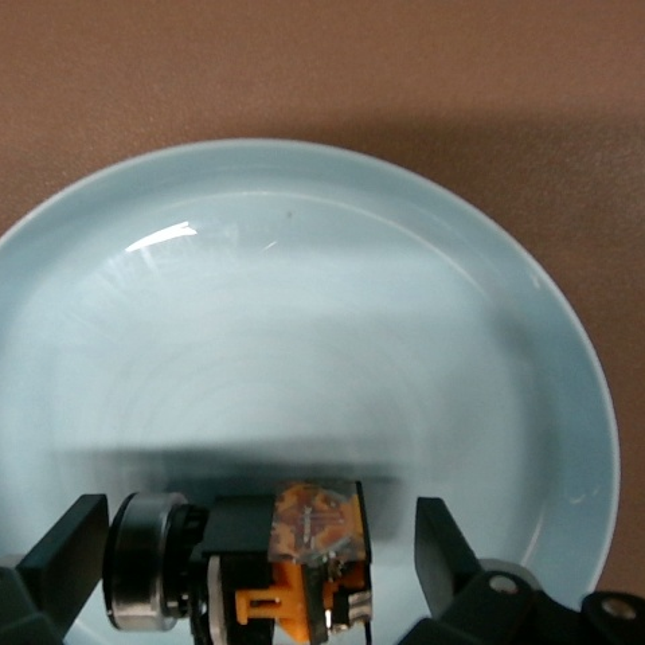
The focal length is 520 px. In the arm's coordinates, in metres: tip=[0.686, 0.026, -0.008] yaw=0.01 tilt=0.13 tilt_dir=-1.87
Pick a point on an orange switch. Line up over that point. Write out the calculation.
Orange switch: pixel (290, 599)
Where the gripper would land: (261, 525)
Gap right in the picture ≈ 0.011 m
Gap up in the picture ≈ 0.011 m, after correcting for the viewing angle (in raw pixels, the point is below the landing spot)
Picture right, in the arm's axes = (cos(yaw), sin(yaw)) = (cos(0.01), sin(0.01)) = (1.000, 0.010)
Picture up, in the arm's axes = (-sin(yaw), cos(yaw)) = (-0.010, 1.000)
Move = gap right * picture right + gap up * picture up = 0.011 * (1.000, 0.010) + 0.011 * (-0.010, 1.000) = (0.011, 0.011) m
Target = tip + move = (0.686, 0.026) + (0.011, 0.011) = (0.697, 0.037) m
Distance to move = sqrt(0.011^2 + 0.011^2) = 0.016 m
Lined up before the move (within 0.02 m)? 0.016 < 0.02, so yes
